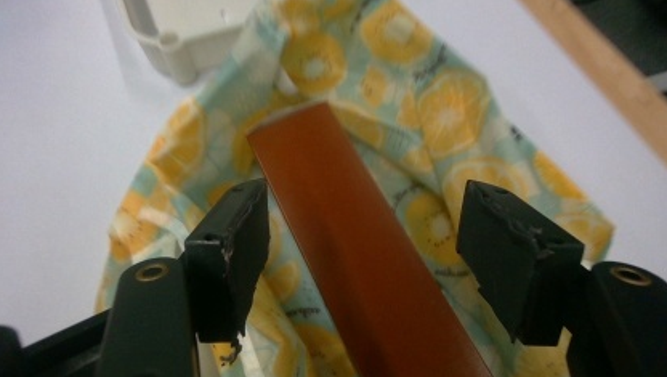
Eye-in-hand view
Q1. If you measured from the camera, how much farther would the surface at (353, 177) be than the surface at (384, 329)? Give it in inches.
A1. 1.1

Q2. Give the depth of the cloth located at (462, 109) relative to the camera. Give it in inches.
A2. 7.6

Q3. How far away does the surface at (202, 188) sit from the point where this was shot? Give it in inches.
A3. 7.0

